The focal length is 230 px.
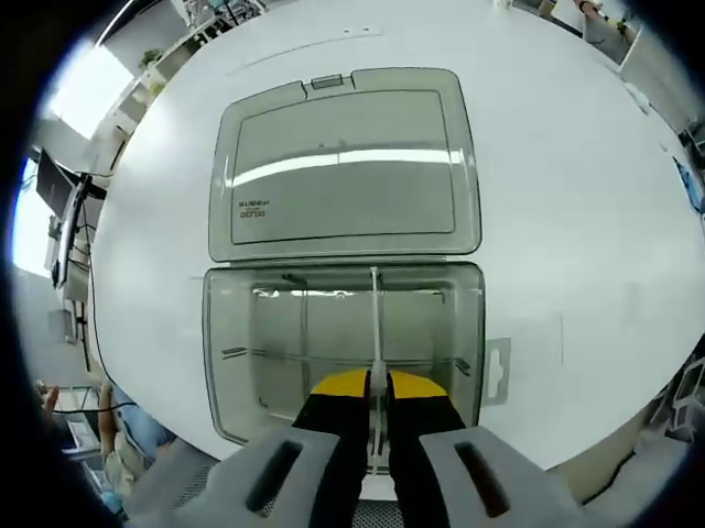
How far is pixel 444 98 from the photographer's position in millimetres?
106

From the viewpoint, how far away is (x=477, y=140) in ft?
0.553

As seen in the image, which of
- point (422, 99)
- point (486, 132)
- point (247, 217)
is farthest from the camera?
point (486, 132)

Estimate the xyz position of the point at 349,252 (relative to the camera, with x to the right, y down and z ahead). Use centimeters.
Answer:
(-1.1, -0.9, 12.2)

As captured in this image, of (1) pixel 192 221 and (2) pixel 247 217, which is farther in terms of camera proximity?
(1) pixel 192 221

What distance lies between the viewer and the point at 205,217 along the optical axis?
0.185 meters

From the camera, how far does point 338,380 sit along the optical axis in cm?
9.5

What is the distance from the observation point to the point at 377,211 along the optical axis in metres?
0.123

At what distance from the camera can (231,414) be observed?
0.118m

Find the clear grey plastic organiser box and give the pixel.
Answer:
(227,364)

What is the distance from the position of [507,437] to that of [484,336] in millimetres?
117

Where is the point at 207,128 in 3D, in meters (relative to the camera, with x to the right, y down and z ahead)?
(-0.228, -0.196, 0.217)

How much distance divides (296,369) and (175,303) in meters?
0.153

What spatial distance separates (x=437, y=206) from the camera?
0.118 meters

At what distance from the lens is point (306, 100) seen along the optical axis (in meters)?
0.115

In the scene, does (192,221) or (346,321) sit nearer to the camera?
(346,321)

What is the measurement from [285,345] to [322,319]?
0.035 metres
